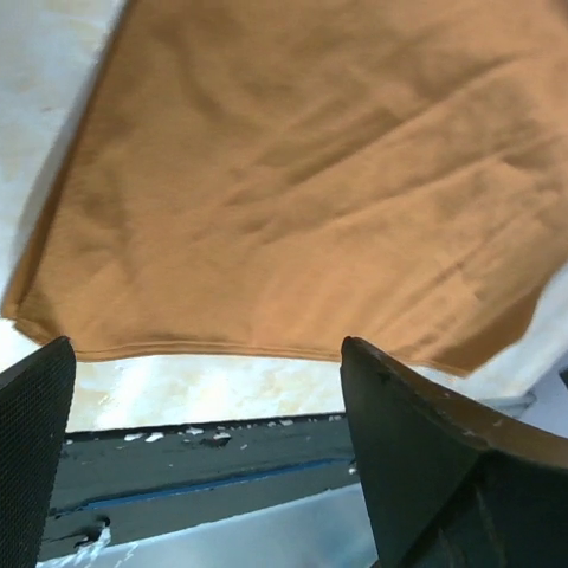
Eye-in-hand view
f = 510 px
Tell me the sideways distance I'd have to cover to line up with the cloth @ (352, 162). Use mm. Answer in JSON. Count right as positive. -> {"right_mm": 71}
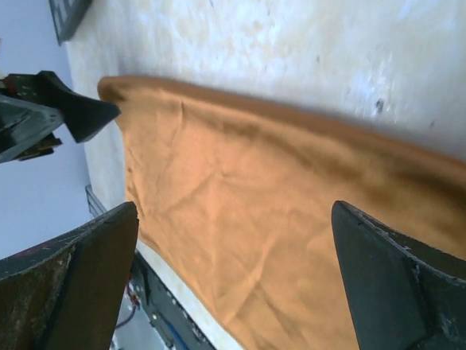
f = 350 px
Tell me the sideways distance I'd have to cover to line up with the cloth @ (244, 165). Use mm. Answer in JSON. Count right as positive. -> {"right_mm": 5}
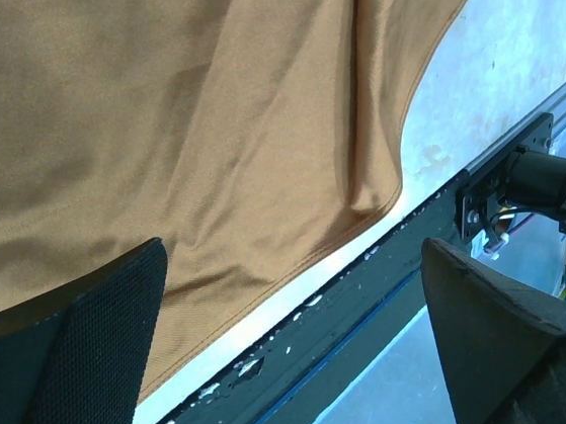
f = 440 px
Tell me the sideways distance I'd have to cover to line up with the cloth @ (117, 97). Use mm. Answer in JSON. Use signs: + is right. -> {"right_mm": -72}
